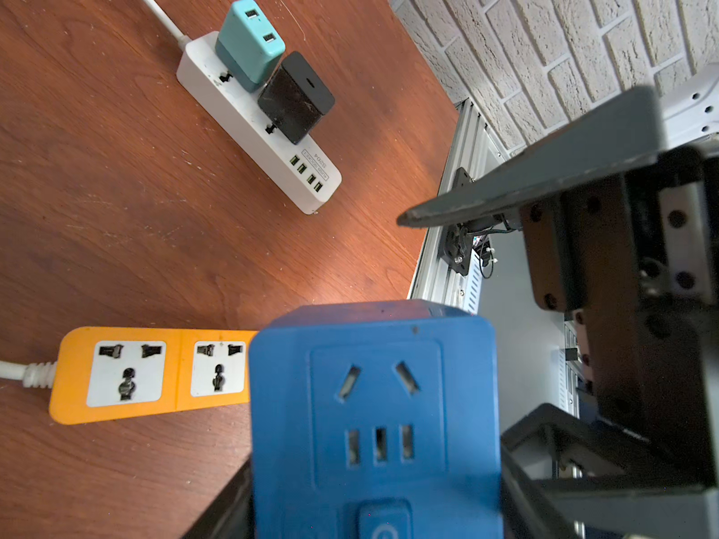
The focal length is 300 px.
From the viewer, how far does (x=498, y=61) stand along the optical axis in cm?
55.5

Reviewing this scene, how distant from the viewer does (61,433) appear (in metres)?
0.187

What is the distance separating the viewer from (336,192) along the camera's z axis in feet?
1.157

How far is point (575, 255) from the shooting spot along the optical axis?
0.384 feet

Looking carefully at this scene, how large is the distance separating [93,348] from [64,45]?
7.93 inches

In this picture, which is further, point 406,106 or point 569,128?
point 406,106

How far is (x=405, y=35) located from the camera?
52.4cm

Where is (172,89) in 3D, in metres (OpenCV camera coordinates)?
(-0.153, -0.140, 0.265)

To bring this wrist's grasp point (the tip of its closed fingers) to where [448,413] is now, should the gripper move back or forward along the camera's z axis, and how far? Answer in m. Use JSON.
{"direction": "back", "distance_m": 0.024}

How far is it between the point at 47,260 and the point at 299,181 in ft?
0.586

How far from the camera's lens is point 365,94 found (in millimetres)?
426

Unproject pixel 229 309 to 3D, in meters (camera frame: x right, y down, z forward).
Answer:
(-0.106, 0.031, 0.256)

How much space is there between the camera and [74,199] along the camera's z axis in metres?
0.213

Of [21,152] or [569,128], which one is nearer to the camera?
[569,128]

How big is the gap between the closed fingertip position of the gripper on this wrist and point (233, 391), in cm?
15.8

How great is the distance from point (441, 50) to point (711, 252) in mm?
626

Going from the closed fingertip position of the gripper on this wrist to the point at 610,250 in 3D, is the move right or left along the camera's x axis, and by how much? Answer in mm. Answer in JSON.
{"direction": "right", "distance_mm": 82}

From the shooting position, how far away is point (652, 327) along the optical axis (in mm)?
90

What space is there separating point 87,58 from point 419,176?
1.217 feet

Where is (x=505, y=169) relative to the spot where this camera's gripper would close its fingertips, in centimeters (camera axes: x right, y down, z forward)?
(4.2, -8.4, 0.5)

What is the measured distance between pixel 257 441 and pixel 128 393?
0.162m

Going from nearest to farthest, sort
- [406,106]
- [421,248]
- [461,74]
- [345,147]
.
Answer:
[345,147]
[421,248]
[406,106]
[461,74]

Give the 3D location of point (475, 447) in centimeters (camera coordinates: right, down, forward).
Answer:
(2.8, 4.0, 7.0)

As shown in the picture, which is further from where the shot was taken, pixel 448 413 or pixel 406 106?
pixel 406 106

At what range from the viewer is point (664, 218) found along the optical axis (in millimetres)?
89

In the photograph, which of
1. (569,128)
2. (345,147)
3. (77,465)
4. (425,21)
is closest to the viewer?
(569,128)

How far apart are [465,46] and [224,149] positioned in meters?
0.507
